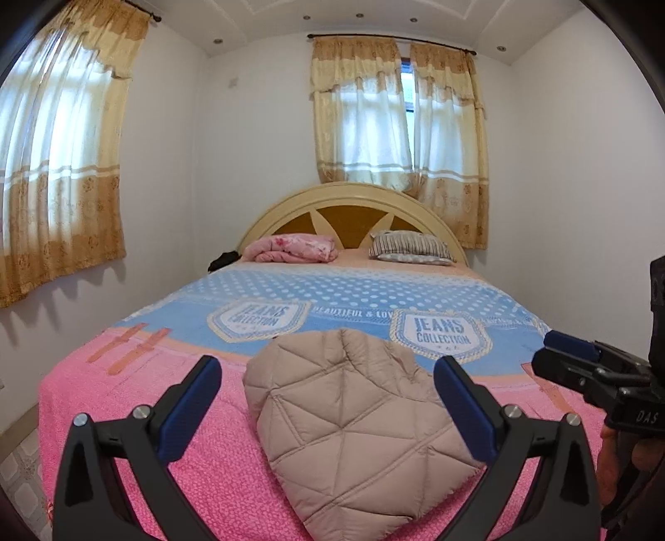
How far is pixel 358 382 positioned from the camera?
0.279 meters

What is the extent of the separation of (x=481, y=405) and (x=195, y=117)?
2.849 metres

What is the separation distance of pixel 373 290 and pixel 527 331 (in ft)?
2.179

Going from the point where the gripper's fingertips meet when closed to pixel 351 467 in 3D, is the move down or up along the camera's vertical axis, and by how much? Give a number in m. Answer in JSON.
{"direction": "down", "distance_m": 0.128}

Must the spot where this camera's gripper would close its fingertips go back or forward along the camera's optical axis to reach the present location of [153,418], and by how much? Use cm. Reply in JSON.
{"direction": "back", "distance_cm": 6.9}

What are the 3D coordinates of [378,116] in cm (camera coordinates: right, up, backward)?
(43.3, 137.3, -173.1)

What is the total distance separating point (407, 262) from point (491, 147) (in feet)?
4.576

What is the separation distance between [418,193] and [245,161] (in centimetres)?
152.4

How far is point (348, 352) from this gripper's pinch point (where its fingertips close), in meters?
0.195

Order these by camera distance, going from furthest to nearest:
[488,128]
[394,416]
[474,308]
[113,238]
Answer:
[488,128], [113,238], [474,308], [394,416]

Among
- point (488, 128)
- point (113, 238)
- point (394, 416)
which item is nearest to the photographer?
point (394, 416)

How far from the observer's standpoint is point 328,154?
188.5 centimetres

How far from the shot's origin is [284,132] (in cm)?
190.3

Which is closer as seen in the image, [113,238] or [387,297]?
[387,297]

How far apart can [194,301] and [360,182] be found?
155.0 cm

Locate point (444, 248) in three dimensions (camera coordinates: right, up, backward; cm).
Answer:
(88.1, 25.6, -172.1)

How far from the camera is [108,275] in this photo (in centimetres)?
120.6

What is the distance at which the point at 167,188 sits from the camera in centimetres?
174.1

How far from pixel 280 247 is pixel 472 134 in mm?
1829

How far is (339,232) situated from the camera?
1.993 m

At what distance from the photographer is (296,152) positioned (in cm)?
193.7

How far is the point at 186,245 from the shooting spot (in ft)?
6.853

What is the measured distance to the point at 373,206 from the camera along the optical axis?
1904 millimetres

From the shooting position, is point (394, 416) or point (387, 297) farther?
point (387, 297)

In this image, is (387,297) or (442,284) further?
(442,284)

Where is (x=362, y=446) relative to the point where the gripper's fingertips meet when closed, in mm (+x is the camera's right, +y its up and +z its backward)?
(35, -118, -70)

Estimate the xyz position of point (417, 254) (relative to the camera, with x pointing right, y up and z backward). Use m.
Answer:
(0.640, 0.202, -1.668)
